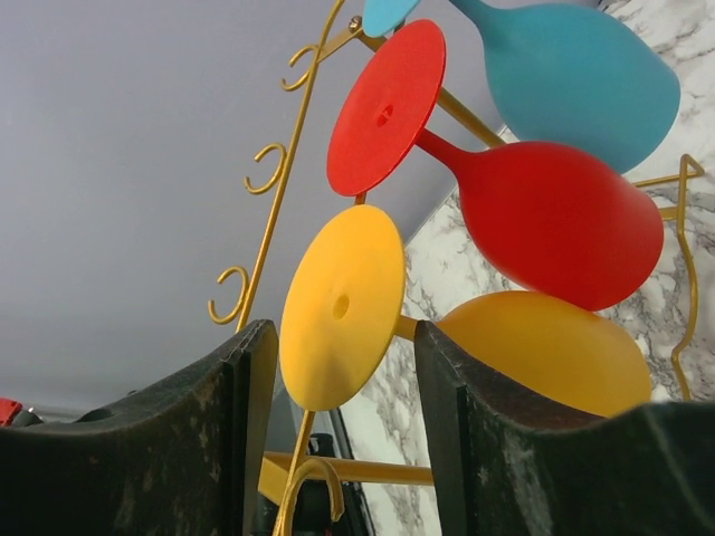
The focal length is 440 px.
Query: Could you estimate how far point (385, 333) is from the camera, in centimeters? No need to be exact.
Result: ~13 centimeters
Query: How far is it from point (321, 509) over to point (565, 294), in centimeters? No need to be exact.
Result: ~49 centimeters
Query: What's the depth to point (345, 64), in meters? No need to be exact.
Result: ~0.53 meters
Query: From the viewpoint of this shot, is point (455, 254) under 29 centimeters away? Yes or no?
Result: no
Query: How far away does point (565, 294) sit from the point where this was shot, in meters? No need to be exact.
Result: ~0.23 meters
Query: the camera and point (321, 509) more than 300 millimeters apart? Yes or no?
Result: yes
